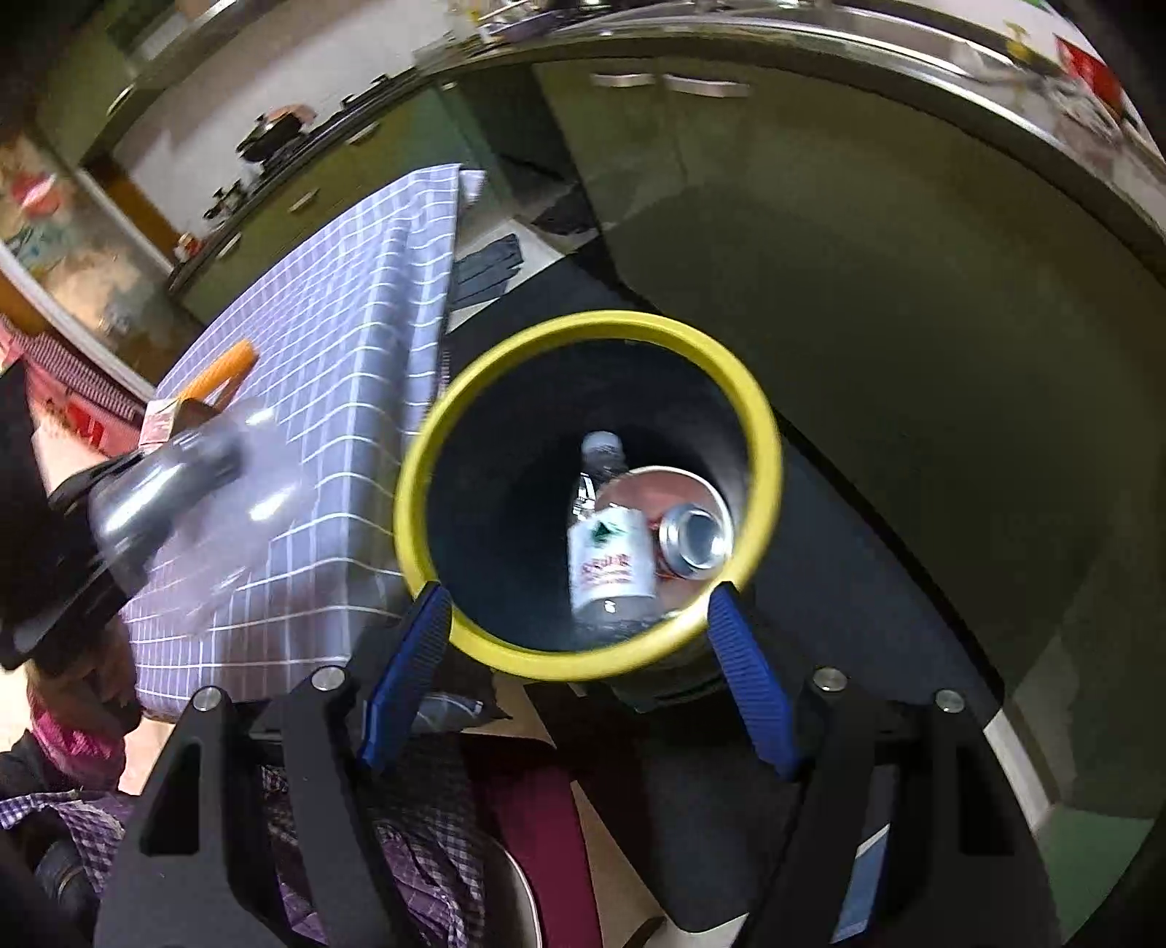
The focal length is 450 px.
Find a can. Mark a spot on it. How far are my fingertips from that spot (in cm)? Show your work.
Where the fingertips would meet: pixel (580, 601), depth: about 12.9 cm
Can: pixel (697, 540), depth: about 34.6 cm
Ahead = object depth - fingertip depth = 34.6 - 12.9 = 21.7 cm
Right of the fingertips: about 9.4 cm
Down from the fingertips: about 1.3 cm
Total distance = sqrt(ahead^2 + right^2 + down^2) = sqrt(21.7^2 + 9.4^2 + 1.3^2) = 23.7 cm
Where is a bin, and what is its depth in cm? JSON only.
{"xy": [583, 329], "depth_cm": 30.1}
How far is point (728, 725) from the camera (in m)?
0.694
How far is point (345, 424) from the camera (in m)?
0.268
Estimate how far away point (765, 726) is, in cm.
7.1
